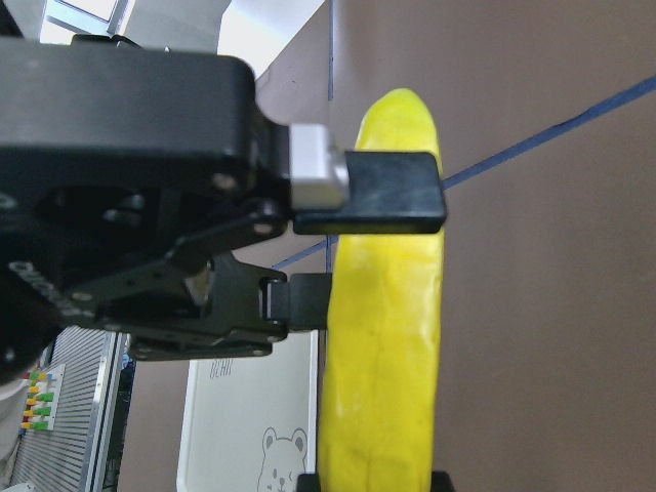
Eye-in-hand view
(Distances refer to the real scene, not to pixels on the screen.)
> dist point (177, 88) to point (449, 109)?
39.5 cm.
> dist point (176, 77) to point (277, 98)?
73.5 cm.
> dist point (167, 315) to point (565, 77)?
33.4 cm.
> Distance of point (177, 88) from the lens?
9.2 cm.
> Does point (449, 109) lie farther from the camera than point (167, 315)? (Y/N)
Y.
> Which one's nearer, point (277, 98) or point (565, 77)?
Point (565, 77).
